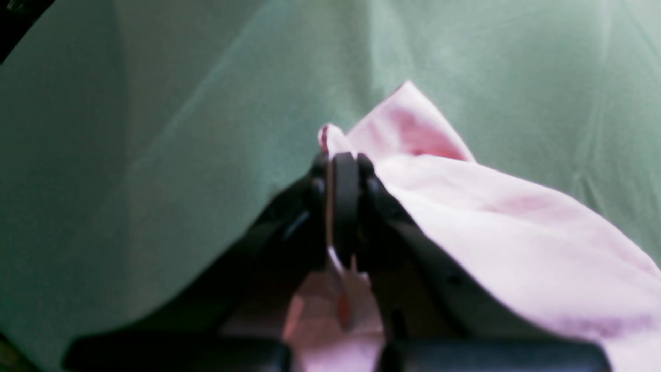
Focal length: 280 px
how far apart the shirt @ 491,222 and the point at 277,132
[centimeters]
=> The distance is about 13.7cm.
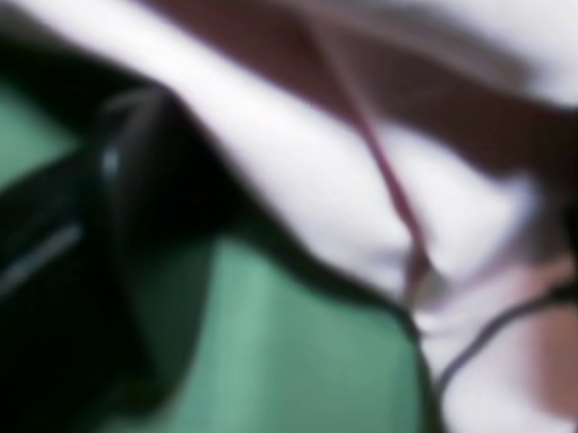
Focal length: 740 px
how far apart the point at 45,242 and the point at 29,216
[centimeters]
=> The distance is about 0.3cm.
